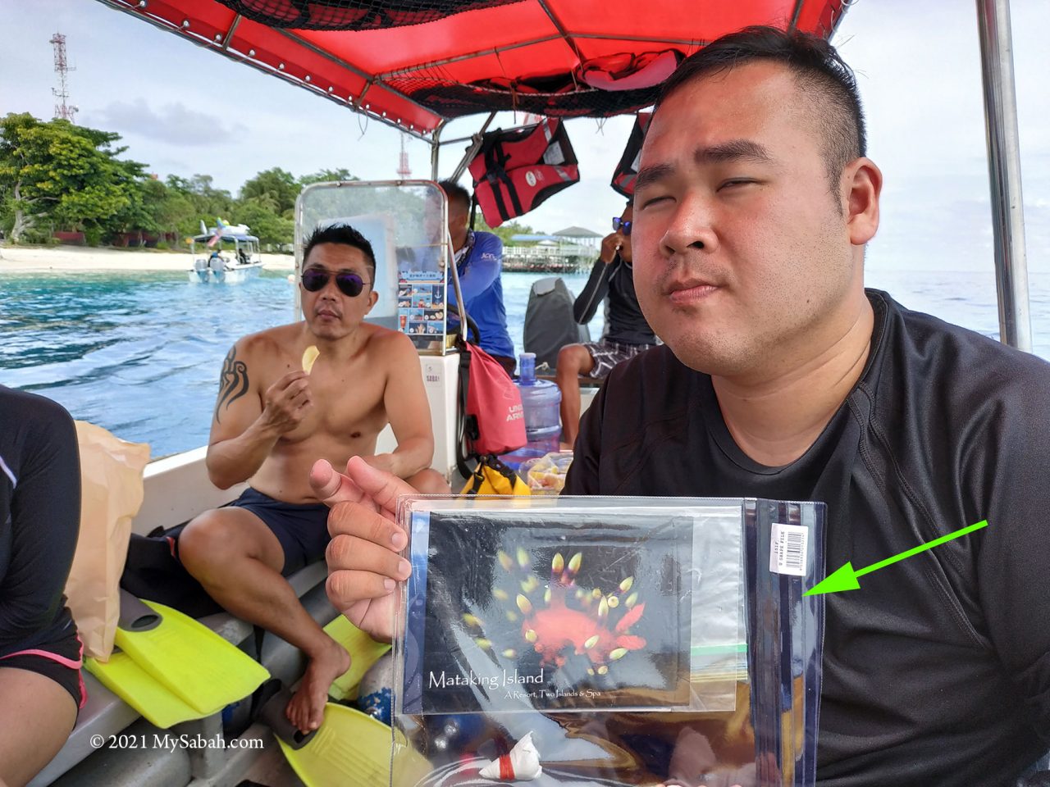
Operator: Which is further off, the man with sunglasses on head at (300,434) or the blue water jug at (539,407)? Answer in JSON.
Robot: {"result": "blue water jug"}
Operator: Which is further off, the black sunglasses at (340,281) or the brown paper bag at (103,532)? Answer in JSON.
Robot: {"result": "black sunglasses"}
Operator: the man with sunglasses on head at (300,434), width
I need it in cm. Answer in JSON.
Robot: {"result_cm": 52.2}
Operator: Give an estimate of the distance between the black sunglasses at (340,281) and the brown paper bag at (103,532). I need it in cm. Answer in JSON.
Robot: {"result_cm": 73.4}
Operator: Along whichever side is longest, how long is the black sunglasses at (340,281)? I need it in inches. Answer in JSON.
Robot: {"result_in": 6.0}
